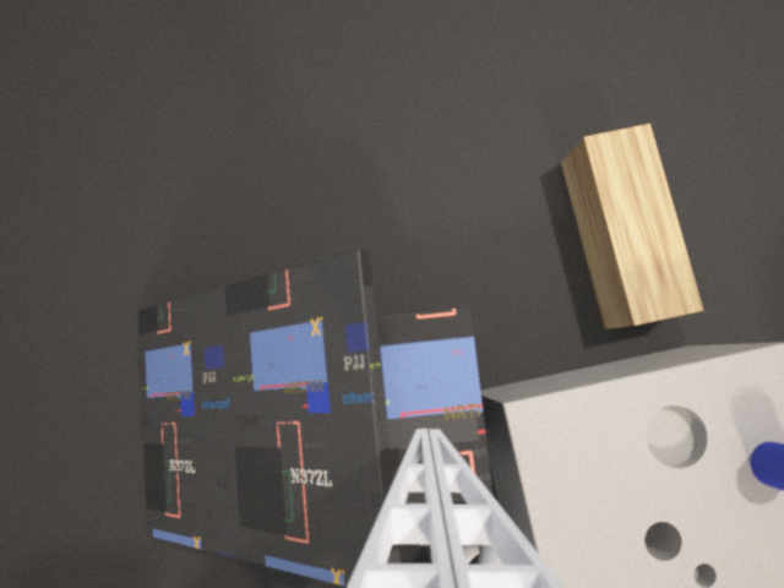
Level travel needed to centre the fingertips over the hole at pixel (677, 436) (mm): 106
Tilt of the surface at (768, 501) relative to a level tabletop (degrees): 0
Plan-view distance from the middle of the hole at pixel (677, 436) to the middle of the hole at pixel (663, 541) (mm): 42
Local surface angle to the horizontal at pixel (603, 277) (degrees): 90
